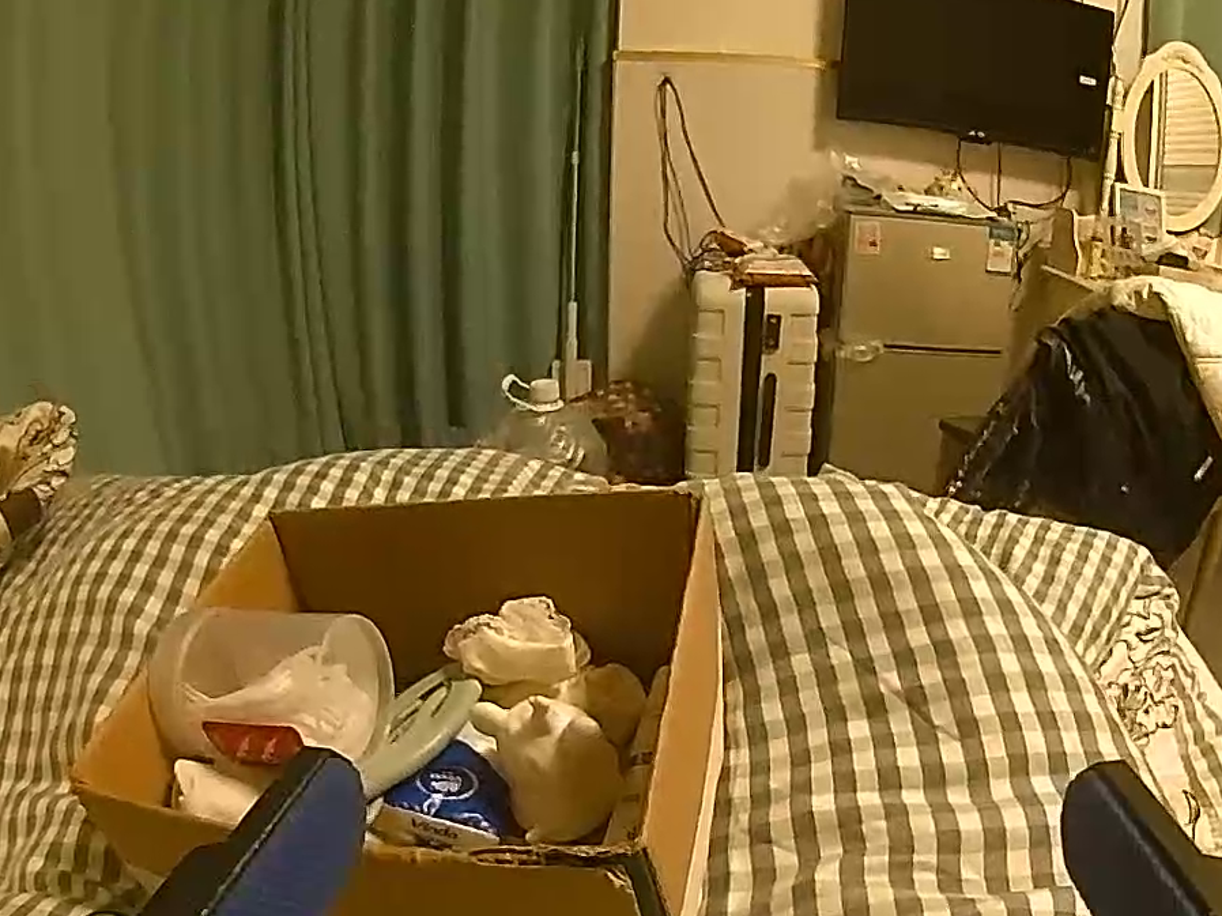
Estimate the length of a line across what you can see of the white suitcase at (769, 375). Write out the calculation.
True span: about 26.4 cm
Opposite edges: (692, 373), (814, 377)
Span in pixels = sqrt((814 - 692)^2 + (377 - 373)^2) = 122 px
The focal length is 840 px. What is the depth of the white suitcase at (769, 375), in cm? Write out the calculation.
Distance from the camera = focal length * true span / span in pixels = 840 * 26.4 / 122 = 181.8 cm
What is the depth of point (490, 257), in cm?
210.7
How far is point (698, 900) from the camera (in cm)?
27.5
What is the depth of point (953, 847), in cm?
29.3
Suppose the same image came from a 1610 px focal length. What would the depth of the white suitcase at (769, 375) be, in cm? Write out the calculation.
Distance from the camera = focal length * true span / span in pixels = 1610 * 26.4 / 122 = 348.4 cm
